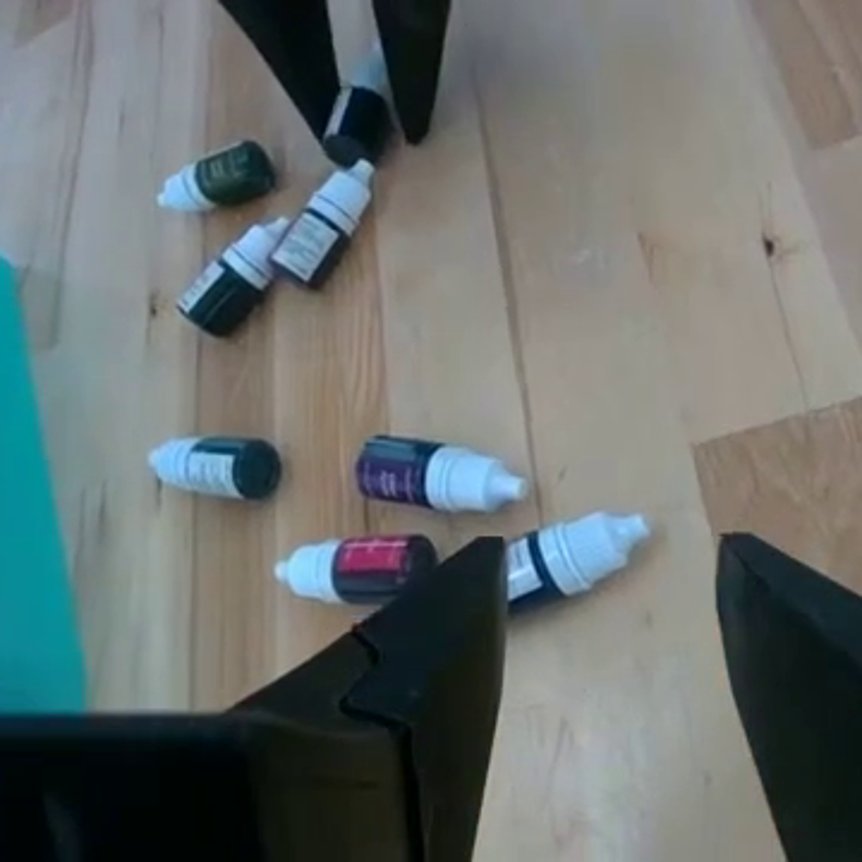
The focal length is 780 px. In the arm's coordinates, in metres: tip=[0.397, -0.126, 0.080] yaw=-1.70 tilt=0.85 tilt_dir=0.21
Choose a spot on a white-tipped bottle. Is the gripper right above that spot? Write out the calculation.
White-tipped bottle: pixel (571, 554)
Going straight down, the gripper lands at: (719, 664)
Offset right in the picture ≈ -0.031 m
Offset up in the picture ≈ 0.025 m
Picture right, in the arm's axes = (cos(yaw), sin(yaw)) = (cos(-1.70), sin(-1.70)) = (-0.129, -0.992)
Picture up, in the arm's axes = (-sin(yaw), cos(yaw)) = (0.992, -0.129)
Move = offset right × picture right + offset up × picture up = -0.031 × (-0.129, -0.992) + 0.025 × (0.992, -0.129) = (0.029, 0.028) m
Target = tip + move = (0.397, -0.126) + (0.029, 0.028) = (0.426, -0.098) m
Distance to move = √(0.029² + 0.028²) = 0.040 m
Lined up (within 0.02 m)? 0.040 ≥ 0.02, so no
